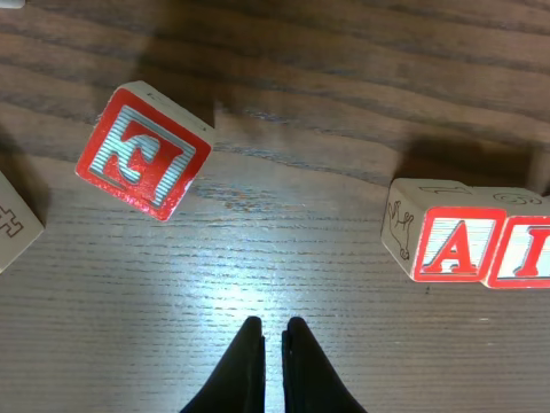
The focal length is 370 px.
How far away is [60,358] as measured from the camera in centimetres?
16.4

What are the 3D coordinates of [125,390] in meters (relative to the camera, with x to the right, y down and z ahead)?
(-0.071, 0.088, 0.176)

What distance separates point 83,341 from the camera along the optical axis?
0.532 feet

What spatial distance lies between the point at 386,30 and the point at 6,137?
0.14m

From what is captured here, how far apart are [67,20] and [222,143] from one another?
0.204 ft

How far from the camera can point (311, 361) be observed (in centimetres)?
7.1

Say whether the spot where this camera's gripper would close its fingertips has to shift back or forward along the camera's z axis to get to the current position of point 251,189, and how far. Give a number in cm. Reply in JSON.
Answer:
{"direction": "forward", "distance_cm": 4.9}

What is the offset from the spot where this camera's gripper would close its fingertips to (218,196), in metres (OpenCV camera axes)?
(-0.020, -0.038, 0.049)

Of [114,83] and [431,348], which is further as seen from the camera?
[431,348]

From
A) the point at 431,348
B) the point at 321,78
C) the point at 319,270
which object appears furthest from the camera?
the point at 431,348

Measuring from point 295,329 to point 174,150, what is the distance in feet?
0.19

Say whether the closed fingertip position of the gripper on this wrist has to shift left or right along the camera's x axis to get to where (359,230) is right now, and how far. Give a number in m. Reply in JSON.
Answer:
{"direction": "right", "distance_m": 0.037}

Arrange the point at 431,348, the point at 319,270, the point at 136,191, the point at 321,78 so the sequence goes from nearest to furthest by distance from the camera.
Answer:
the point at 136,191 → the point at 321,78 → the point at 319,270 → the point at 431,348

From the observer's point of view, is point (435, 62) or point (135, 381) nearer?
point (435, 62)

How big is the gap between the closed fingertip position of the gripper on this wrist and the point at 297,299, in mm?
73

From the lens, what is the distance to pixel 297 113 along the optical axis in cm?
13.5

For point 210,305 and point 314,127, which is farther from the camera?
point 210,305

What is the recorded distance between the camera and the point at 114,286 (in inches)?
6.04

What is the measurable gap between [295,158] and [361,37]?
48 millimetres

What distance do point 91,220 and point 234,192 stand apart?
0.184 feet

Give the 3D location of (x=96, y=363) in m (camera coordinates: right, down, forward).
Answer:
(-0.081, 0.071, 0.168)

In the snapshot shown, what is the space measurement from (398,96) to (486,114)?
0.122 ft

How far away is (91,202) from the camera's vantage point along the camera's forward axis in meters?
0.14

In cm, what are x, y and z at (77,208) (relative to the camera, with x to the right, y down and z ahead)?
(-7.5, 0.1, 13.9)

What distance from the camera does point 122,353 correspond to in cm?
16.7

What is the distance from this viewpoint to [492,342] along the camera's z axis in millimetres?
191

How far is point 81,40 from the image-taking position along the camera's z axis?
0.388ft
